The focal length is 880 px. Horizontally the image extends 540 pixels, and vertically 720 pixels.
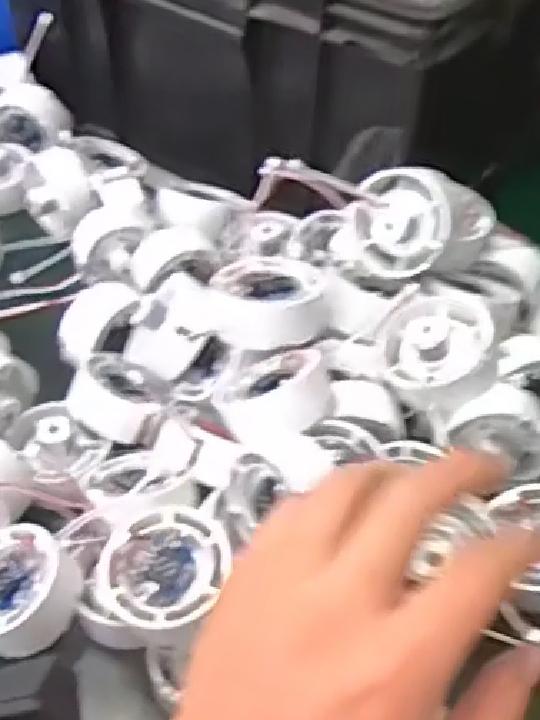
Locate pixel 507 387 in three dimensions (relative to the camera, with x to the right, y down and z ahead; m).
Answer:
(0.116, 0.014, 0.442)

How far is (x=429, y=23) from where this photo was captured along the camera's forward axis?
46.8 cm

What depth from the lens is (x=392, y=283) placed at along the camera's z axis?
48.0cm

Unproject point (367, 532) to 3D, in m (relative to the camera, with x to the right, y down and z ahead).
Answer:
(0.029, 0.051, 0.260)

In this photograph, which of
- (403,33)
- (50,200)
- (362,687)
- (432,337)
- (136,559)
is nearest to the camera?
(362,687)

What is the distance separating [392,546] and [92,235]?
0.349m

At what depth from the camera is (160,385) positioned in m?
0.469

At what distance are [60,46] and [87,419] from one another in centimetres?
31.0

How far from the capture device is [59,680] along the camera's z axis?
0.311 m

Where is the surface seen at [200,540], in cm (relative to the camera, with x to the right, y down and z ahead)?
(-2.9, 7.6, 36.5)

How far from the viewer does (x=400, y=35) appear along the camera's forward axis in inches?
18.79

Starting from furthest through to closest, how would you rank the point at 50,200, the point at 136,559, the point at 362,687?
the point at 50,200
the point at 136,559
the point at 362,687

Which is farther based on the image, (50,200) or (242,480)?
(50,200)

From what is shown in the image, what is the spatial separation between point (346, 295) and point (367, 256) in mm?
42

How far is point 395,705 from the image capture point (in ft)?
0.766

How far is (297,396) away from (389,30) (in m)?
0.205

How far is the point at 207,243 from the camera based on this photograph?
1.724ft

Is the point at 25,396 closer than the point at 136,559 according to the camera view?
No

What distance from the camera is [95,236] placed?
0.546 meters

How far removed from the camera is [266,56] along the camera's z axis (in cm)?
54.1

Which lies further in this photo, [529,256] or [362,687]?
[529,256]

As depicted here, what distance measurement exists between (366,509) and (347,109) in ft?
1.161

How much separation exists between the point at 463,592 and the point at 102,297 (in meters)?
0.311
